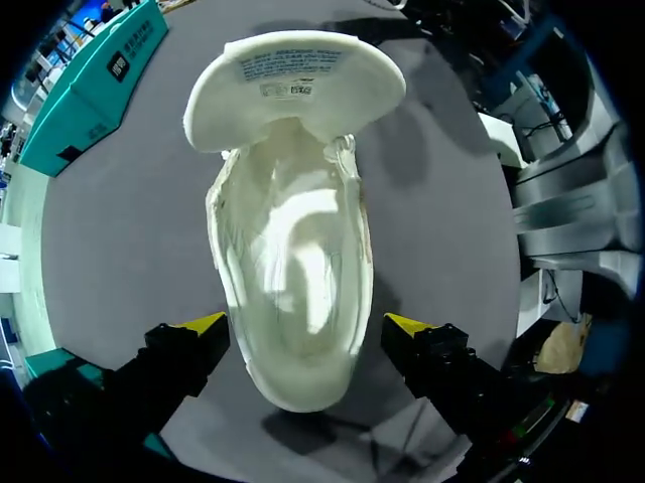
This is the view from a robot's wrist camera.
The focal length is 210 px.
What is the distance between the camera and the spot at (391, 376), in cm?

The spot at (391, 376) sits about 19.4 centimeters away.

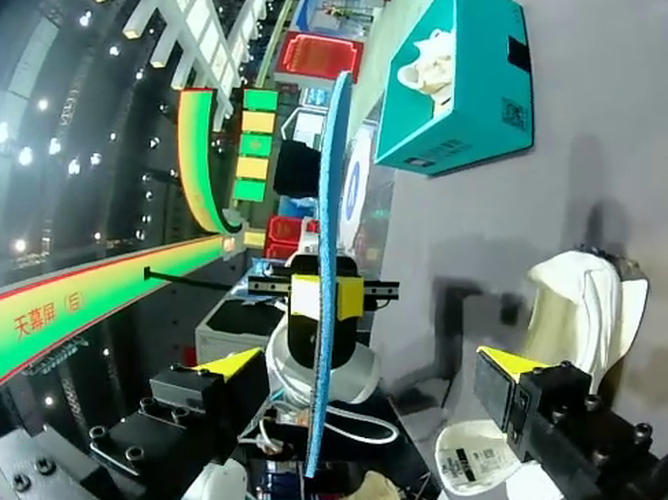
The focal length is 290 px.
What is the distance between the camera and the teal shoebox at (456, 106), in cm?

The teal shoebox at (456, 106) sits about 29.5 centimeters away.

